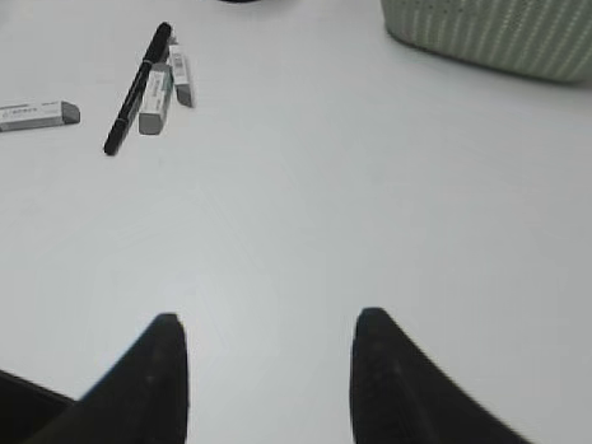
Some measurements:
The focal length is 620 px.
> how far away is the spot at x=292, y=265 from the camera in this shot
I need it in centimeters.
Its depth is about 38.5 cm.
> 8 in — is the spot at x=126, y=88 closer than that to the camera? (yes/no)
No
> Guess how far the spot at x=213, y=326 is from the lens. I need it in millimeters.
Close to 360 mm.
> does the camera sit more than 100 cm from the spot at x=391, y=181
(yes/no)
No
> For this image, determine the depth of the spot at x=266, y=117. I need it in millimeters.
Estimated at 457 mm.
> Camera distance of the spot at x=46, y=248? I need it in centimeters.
Depth: 38.6 cm.
